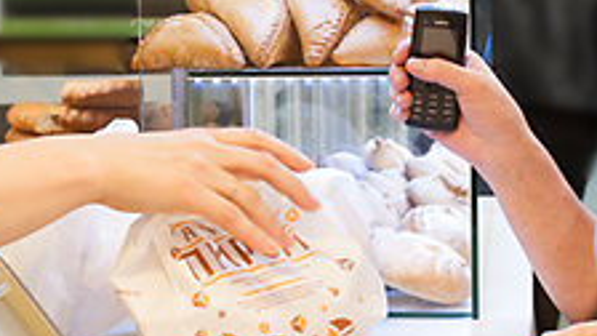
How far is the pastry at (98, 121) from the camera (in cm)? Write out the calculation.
Opposite edges: (58, 117), (138, 117)
True size: about 10.9 cm
Apparent size = 138 - 58 = 80 px
Focal length: about 1130 px
Depth = focal length * true size / apparent size = 1130 * 10.9 / 80 = 154.0 cm
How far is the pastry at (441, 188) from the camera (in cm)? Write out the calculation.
Opposite edges: (407, 190), (468, 190)
True size: about 7.0 cm
Apparent size = 468 - 407 = 61 px
Depth = focal length * true size / apparent size = 1130 * 7.0 / 61 = 129.7 cm
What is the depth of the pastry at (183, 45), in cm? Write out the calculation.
Opposite edges: (133, 59), (245, 58)
True size: about 13.1 cm
Apparent size = sqrt((245 - 133)^2 + (59 - 58)^2) = 112 px
Depth = focal length * true size / apparent size = 1130 * 13.1 / 112 = 132.2 cm
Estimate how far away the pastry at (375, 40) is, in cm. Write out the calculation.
Opposite edges: (331, 60), (410, 17)
True size: about 10.2 cm
Apparent size = sqrt((410 - 331)^2 + (60 - 17)^2) = 90 px
Depth = focal length * true size / apparent size = 1130 * 10.2 / 90 = 128.1 cm
